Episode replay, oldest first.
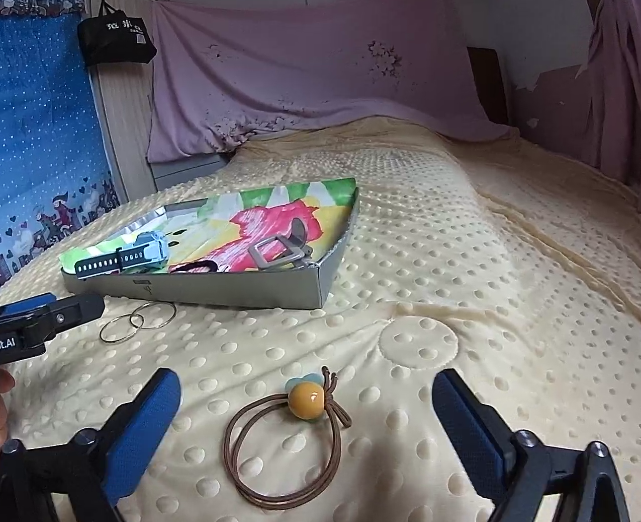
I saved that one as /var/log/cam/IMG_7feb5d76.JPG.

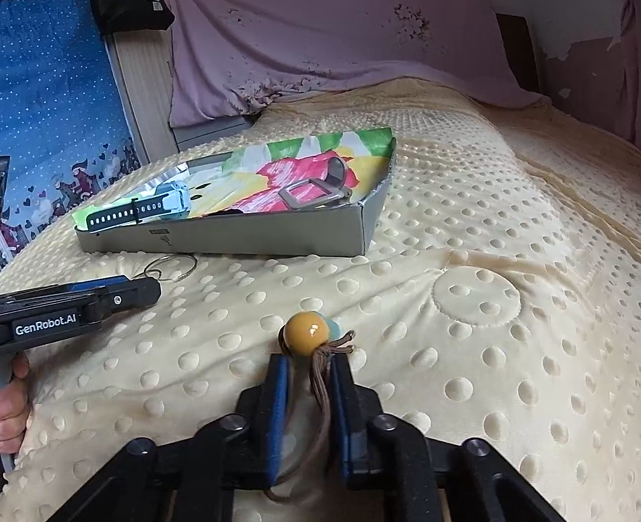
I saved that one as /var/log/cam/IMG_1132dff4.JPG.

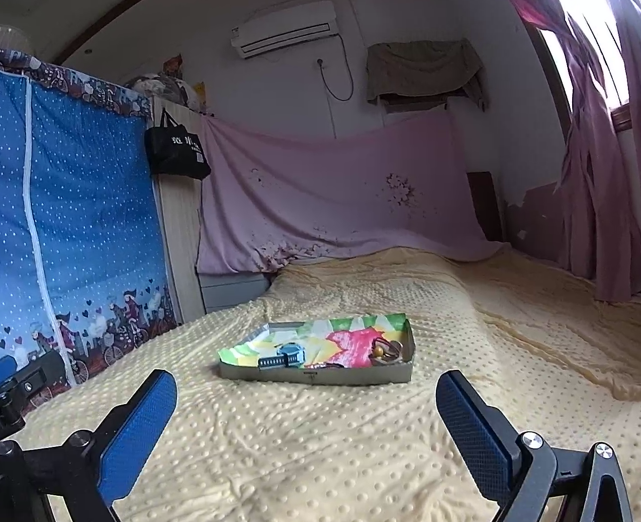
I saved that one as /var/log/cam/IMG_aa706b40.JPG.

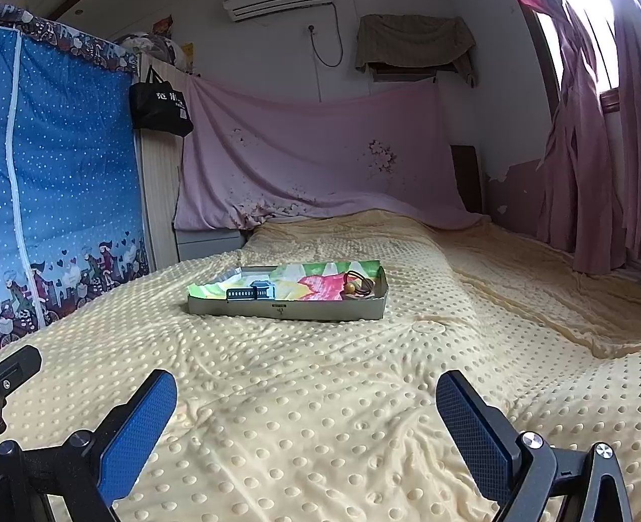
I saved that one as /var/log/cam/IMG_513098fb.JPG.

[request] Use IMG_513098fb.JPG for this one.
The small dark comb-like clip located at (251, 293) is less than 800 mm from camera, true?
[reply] yes
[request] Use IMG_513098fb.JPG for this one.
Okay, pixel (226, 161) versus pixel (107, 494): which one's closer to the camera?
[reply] pixel (107, 494)
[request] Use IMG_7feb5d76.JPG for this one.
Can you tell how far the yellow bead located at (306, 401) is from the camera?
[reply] 128 mm
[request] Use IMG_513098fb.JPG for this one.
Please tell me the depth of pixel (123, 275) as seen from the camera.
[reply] 1151 mm
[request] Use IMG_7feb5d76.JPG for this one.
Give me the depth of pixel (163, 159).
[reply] 1357 mm
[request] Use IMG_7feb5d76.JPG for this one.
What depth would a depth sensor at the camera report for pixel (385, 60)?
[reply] 1341 mm
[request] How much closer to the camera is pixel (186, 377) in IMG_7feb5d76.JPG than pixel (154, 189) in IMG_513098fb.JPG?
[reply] 1354 mm
